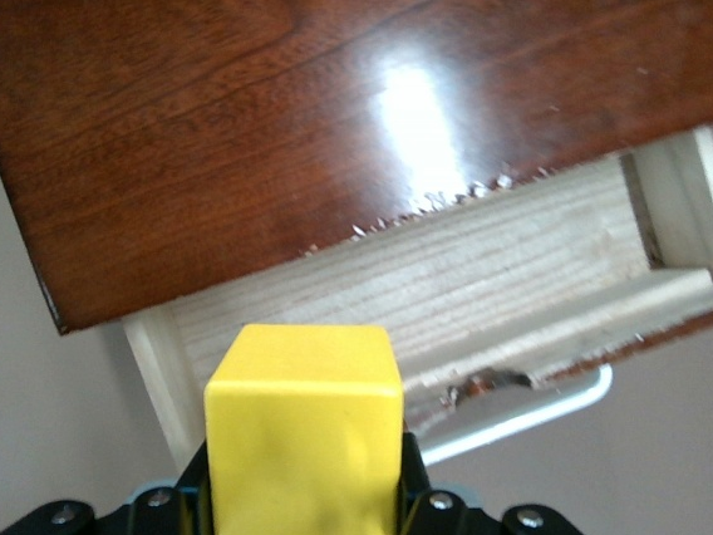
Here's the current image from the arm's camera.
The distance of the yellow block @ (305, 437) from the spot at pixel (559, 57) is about 7.6 inches.
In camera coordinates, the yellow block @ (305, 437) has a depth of 4.8 inches.
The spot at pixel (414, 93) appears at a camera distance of 8.3 inches.
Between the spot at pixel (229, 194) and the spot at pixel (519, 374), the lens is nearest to the spot at pixel (229, 194).
